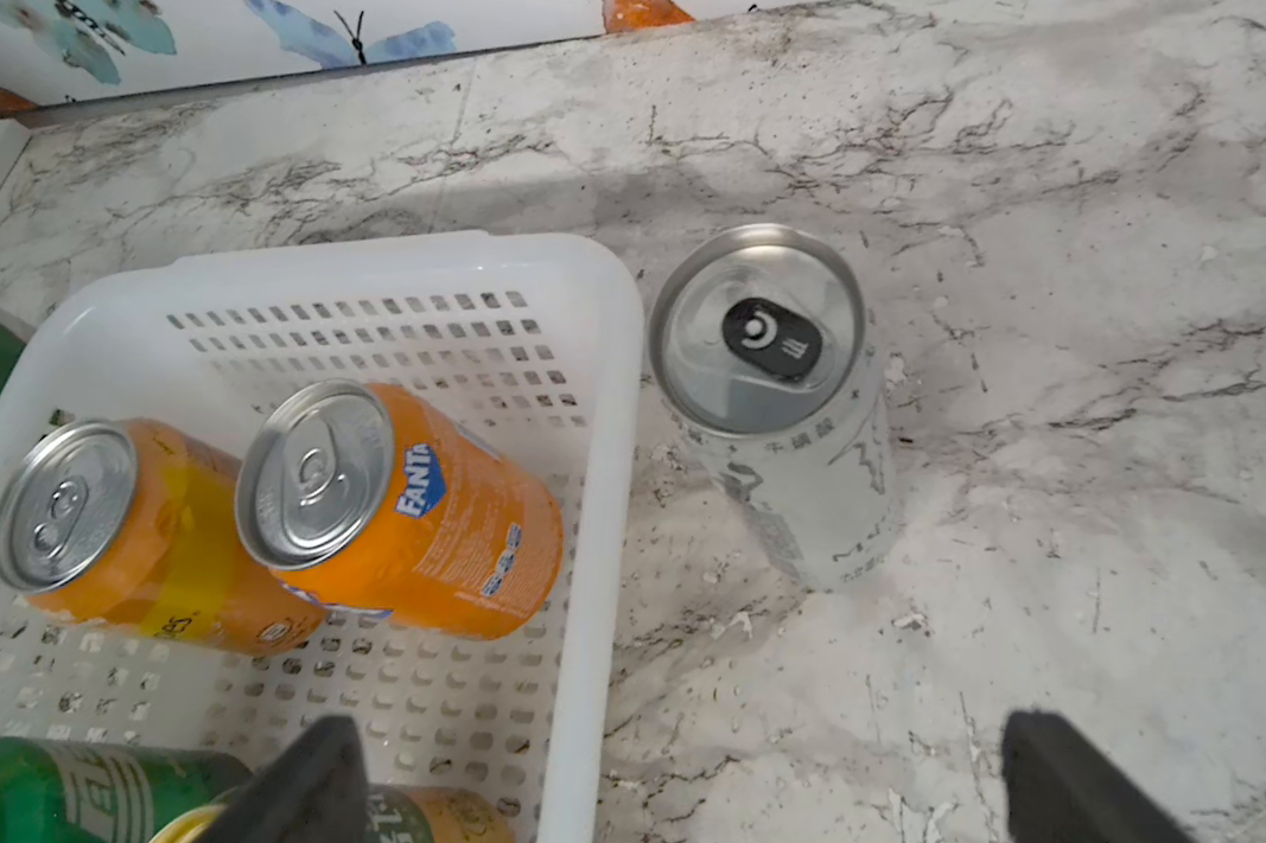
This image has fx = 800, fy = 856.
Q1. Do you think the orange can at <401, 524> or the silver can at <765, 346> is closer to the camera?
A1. silver can

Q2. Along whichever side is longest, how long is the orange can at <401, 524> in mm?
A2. 116

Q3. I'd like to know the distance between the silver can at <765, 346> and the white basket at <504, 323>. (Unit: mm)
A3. 137

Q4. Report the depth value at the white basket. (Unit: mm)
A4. 297

